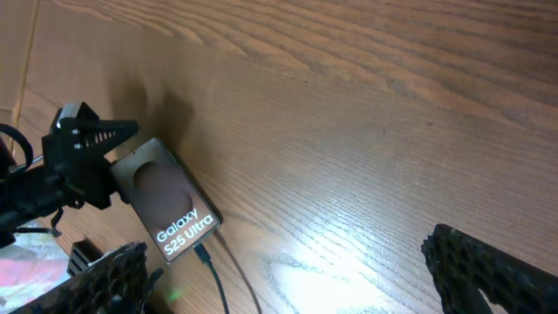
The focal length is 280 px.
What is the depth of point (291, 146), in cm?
30.8
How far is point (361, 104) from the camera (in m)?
0.271
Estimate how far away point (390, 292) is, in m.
0.259
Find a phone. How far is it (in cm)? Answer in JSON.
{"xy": [175, 209], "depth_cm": 35.3}
